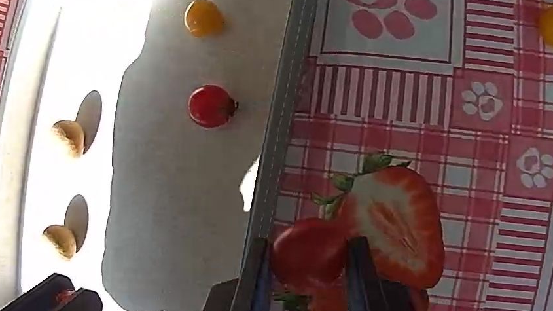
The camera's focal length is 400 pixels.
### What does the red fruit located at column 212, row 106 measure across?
2.1 centimetres

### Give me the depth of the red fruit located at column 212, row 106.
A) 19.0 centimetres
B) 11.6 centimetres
A)

